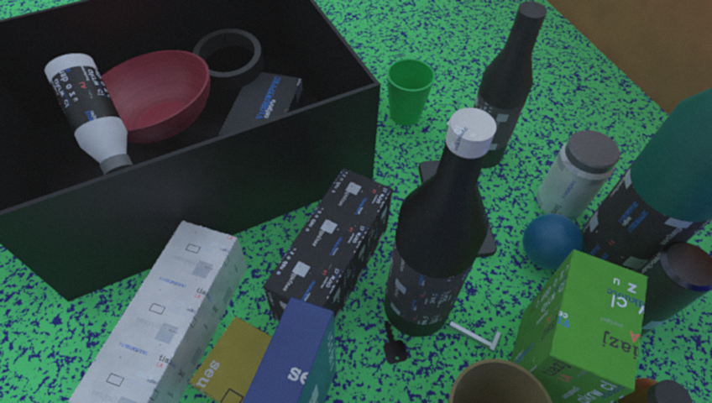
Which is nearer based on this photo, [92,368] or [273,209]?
[92,368]

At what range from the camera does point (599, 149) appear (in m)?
0.557

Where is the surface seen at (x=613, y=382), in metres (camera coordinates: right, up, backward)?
(0.198, -0.139, -0.372)

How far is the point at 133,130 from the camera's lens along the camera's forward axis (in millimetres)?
549

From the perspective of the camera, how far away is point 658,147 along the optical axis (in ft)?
1.433

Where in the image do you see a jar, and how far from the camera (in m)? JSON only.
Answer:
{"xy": [578, 174], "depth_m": 0.560}

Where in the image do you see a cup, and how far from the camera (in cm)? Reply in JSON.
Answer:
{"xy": [408, 100], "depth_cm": 67.5}

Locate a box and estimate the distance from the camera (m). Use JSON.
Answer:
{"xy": [232, 363], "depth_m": 0.494}

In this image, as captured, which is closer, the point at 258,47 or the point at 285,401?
the point at 285,401

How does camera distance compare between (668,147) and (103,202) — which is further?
(103,202)

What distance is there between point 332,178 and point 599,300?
337mm

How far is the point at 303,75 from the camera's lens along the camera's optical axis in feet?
2.527

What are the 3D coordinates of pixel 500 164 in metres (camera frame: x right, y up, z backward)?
(0.206, 0.053, -0.689)

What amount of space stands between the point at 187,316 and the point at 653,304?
1.511ft

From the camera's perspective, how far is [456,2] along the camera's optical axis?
91.1 cm

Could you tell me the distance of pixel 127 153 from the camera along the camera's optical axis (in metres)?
0.682

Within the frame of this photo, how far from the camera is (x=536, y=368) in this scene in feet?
1.347

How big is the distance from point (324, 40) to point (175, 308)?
1.218ft

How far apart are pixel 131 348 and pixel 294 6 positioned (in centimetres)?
48.7

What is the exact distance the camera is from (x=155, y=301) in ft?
1.589
